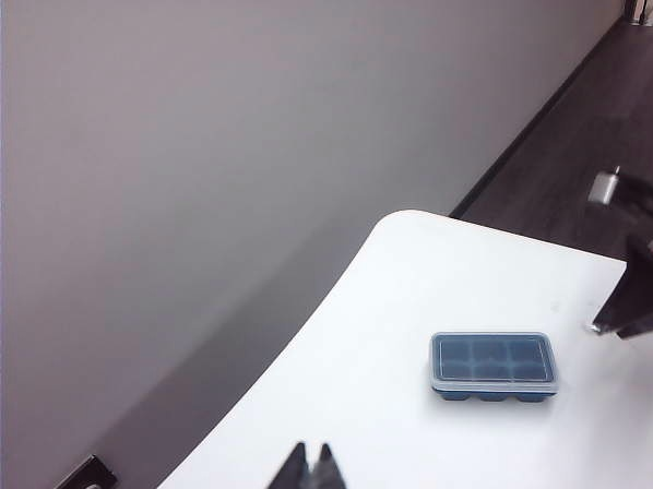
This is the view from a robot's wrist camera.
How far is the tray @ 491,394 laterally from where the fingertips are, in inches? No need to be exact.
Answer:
Right 5 inches.
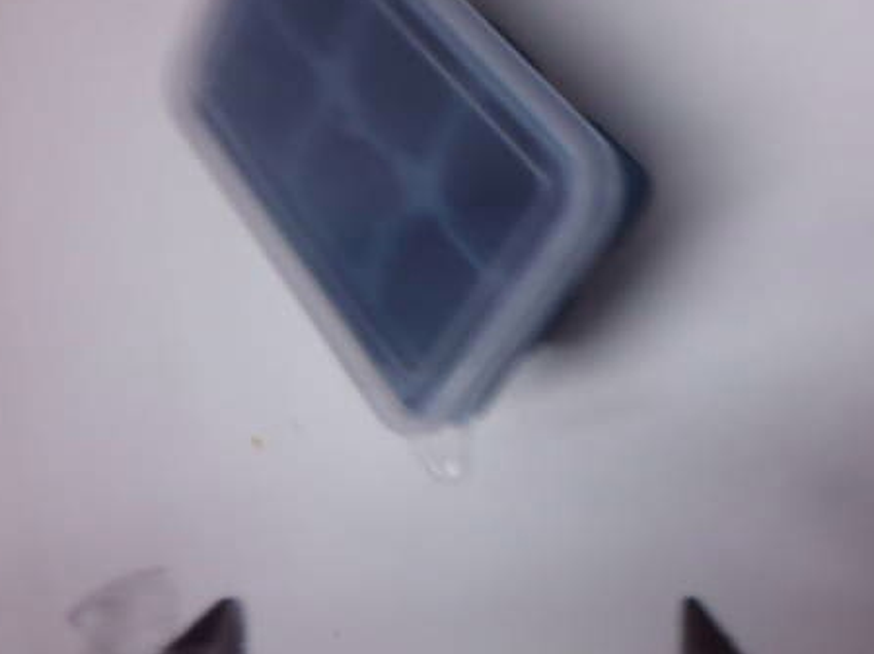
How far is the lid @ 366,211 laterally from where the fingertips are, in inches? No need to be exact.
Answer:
Left 1 inch.
